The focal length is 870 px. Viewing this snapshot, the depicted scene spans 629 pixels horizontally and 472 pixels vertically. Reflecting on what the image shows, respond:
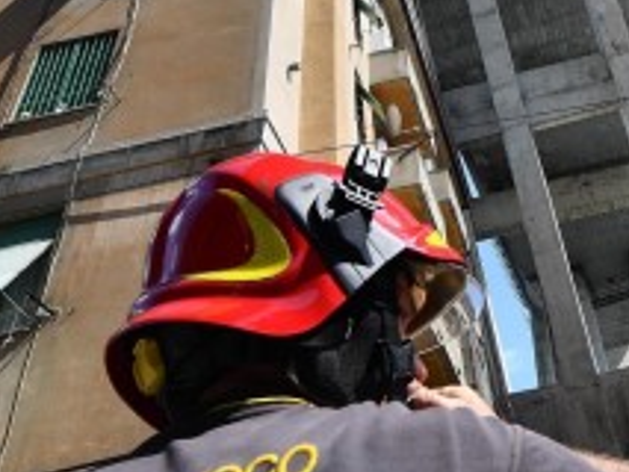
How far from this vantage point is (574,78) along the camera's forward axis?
2297cm

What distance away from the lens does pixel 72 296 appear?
8.71m

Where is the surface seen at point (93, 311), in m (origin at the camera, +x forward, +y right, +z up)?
(8.50, -1.82, -0.61)

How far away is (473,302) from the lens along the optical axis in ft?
9.61

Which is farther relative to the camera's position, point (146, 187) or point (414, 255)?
point (146, 187)

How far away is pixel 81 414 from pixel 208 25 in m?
4.69

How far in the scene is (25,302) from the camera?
8.74 meters

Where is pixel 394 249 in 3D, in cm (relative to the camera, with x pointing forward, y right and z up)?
(212, 20, -3)

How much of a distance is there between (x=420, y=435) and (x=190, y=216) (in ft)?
3.36

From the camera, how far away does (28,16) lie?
1200 cm

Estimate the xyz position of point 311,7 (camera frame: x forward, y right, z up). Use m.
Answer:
(11.73, -0.02, 3.05)

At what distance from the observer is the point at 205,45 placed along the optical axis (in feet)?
33.7

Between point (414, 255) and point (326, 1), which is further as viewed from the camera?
point (326, 1)

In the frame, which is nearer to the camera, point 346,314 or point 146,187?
point 346,314

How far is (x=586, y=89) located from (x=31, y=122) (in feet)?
52.6

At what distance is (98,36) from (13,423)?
16.5 ft

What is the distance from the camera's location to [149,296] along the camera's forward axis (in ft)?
7.38

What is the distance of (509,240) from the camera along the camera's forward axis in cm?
2903

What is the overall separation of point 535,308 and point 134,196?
25949mm

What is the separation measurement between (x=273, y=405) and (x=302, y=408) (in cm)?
10

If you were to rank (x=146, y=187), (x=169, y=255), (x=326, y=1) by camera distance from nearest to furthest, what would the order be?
(x=169, y=255)
(x=146, y=187)
(x=326, y=1)

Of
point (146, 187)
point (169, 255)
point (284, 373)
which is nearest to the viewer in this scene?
point (284, 373)

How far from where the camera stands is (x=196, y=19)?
419 inches
